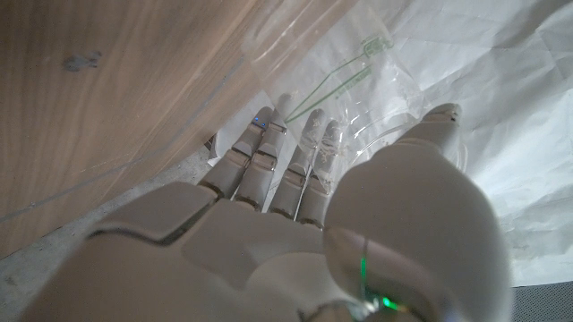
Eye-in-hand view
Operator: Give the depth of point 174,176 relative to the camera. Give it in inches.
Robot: Point 174,176 sits about 27.7 inches away.
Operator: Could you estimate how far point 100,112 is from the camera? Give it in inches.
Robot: I'd estimate 8.0 inches.
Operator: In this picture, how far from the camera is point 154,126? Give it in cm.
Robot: The camera is 31.7 centimeters from point 154,126.
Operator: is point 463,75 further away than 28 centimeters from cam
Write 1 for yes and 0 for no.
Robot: 1
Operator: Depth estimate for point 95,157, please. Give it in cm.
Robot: I'd say 27.5 centimeters.
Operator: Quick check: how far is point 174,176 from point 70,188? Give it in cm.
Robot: That's roughly 40.4 centimeters.
